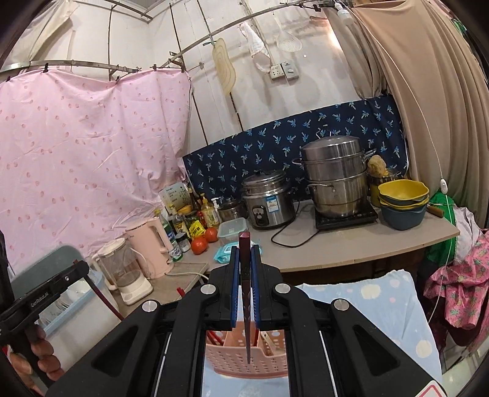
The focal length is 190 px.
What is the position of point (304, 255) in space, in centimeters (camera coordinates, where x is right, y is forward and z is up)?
(21.6, 65.5, -18.2)

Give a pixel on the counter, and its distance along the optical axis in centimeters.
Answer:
[351,248], 59.2 centimeters

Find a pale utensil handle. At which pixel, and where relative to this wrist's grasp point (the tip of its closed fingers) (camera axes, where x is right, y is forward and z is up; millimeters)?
(266, 337), offset (40, 170, -218)

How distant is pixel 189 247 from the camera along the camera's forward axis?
98.1 cm

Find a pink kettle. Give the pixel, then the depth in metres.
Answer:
[149, 248], 0.693 metres

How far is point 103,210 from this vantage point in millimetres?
692

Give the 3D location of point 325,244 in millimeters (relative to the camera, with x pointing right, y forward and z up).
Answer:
(308, 672, -150)

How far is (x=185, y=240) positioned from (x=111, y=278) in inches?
18.04

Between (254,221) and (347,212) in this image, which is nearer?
(347,212)

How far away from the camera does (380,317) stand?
313 millimetres

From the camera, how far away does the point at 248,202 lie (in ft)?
3.08

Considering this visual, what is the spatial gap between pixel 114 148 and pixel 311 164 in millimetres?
959

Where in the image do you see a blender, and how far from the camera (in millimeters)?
[126, 275], 609 millimeters

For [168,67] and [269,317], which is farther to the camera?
[168,67]

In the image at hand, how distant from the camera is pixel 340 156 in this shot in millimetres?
635

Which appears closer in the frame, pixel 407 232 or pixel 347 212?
pixel 407 232

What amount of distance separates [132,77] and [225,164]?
0.88 metres

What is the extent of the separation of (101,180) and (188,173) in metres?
0.71

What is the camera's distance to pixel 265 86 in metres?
1.05

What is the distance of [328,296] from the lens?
0.45 metres

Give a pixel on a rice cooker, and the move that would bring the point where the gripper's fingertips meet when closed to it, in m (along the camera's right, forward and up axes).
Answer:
[269,201], offset (0.108, 0.757, 0.054)

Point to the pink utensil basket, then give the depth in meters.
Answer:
(231, 358), 0.264 meters

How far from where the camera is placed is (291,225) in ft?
3.00
